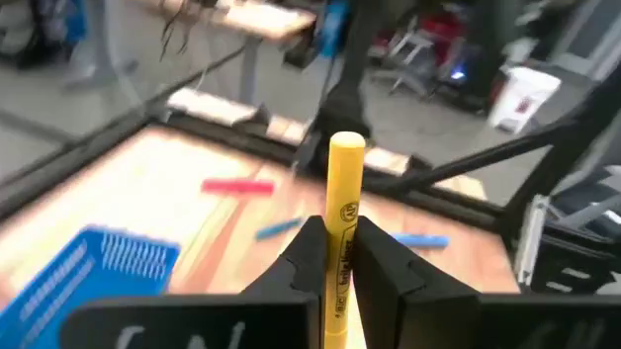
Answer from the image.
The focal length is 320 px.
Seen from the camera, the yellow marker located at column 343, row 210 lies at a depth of 9 cm.
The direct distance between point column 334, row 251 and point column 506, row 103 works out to 404 cm.
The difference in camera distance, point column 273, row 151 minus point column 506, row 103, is -280 cm.
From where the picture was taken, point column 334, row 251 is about 9 cm away.
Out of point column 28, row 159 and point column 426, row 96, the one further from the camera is point column 426, row 96.
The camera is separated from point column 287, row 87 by 292 cm.
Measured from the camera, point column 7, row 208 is 41 cm away.
